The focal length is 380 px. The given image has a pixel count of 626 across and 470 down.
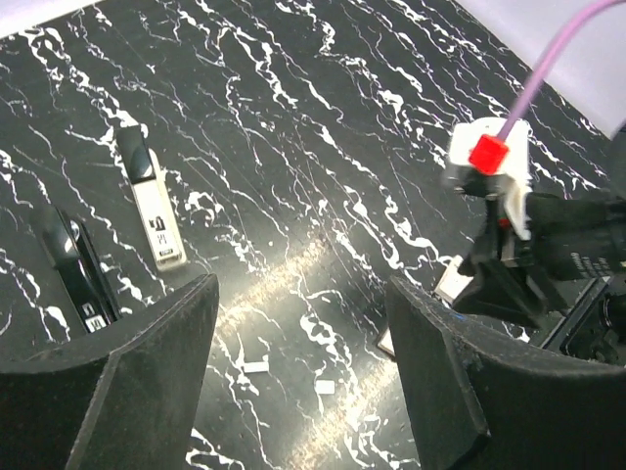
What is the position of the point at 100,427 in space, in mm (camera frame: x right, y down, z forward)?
(-35, 32, 64)

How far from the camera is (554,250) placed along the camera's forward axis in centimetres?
25.5

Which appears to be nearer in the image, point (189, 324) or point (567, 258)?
point (189, 324)

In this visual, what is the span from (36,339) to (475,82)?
2.196 feet

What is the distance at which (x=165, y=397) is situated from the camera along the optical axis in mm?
94

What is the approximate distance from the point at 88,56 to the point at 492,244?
1.704 feet

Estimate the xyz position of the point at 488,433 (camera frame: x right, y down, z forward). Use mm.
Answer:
(33, 35, 68)

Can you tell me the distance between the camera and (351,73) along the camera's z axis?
0.555 metres

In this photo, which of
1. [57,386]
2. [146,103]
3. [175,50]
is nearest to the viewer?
[57,386]

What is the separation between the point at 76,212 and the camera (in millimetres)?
413

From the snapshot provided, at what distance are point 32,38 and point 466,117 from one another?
1.951 feet

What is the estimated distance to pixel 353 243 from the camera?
18.19 inches

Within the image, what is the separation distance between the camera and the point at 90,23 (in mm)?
502

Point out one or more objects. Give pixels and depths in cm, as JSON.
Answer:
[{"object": "pale stapler", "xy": [155, 201], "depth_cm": 38.5}, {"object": "black stapler", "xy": [78, 269], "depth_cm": 35.0}]

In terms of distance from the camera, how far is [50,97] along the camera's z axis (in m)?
0.454

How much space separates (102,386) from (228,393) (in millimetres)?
343

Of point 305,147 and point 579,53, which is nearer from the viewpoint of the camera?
point 305,147

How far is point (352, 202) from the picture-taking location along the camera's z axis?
18.94 inches
